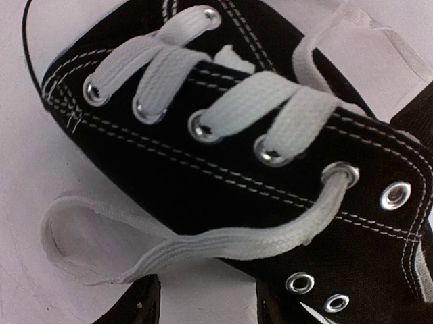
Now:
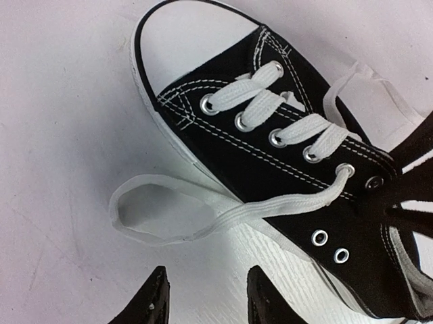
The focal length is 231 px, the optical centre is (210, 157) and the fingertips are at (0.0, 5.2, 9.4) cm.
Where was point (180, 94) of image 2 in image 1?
[58, 83]
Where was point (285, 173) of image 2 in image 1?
[233, 187]
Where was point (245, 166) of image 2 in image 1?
[163, 178]
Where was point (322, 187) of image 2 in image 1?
[302, 206]
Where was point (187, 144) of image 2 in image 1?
[87, 153]
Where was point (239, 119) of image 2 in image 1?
[135, 103]
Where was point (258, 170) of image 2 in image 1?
[185, 184]
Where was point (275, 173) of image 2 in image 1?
[215, 187]
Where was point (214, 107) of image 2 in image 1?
[100, 93]
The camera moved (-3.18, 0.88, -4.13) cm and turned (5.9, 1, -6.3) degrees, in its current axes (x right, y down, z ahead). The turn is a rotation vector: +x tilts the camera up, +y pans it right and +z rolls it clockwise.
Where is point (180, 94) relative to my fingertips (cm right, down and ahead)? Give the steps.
Match in image 1: (58, 83)
Lens distortion: too large to triangulate
Depth by eye ≈ 10.0 cm
Right of the camera = (x − centre x) × depth / focal length = (180 − 210) × 10.0 / 231 = -1.3 cm
Down from the camera = (y − centre y) × depth / focal length = (94 − 157) × 10.0 / 231 = -2.7 cm
From the fingertips = (right, down, depth) − fingertips = (-1.3, -2.7, 10.0) − (0.0, 5.2, 9.4) = (-1.3, -7.9, 0.6) cm
Would the fingertips close on that exact spot? no
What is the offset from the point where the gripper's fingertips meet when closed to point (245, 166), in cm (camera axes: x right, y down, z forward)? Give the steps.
Match in image 1: (163, 178)
Lens distortion: small
With the camera's turn undone = (163, 178) rotated by (-5.9, -1, 6.3) degrees = (155, 197)
Disparity in x = 155 − 245 = -90 px
Pixels from centre = 155 − 210 = -55 px
Depth = (focal length × move right − pixels from centre × move ahead) / disparity = (231 × (-3.18) − (-55) × (-4.13)) / (-90) = (-734.58 − 227.15) / (-90) = -961.73 / (-90) = 10.7 cm
Right of the camera = (x − centre x) × depth / focal length = (245 − 210) × 10.7 / 231 = 1.6 cm
Down from the camera = (y − centre y) × depth / focal length = (166 − 157) × 10.7 / 231 = 0.4 cm
From the fingertips = (right, down, depth) − fingertips = (1.6, 0.4, 10.7) − (0.0, 5.2, 9.4) = (1.6, -4.8, 1.3) cm
Would the fingertips close on that exact spot? no
